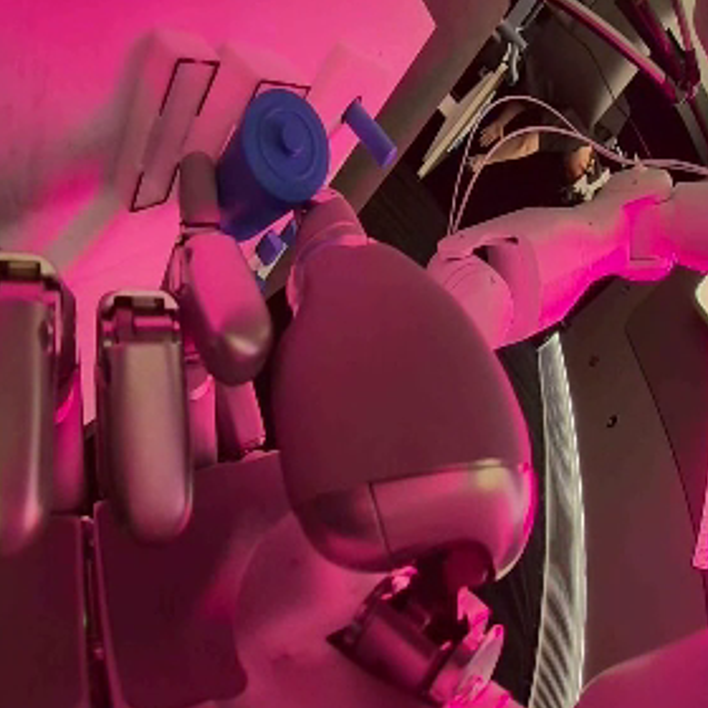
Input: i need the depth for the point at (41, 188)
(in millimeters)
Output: 70
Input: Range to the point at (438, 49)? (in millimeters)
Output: 321
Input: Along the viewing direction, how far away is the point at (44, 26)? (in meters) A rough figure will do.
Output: 0.04
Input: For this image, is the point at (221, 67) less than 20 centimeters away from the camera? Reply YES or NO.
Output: YES
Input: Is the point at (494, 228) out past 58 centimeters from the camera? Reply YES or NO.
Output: NO
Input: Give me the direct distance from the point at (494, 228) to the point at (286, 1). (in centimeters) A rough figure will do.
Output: 30
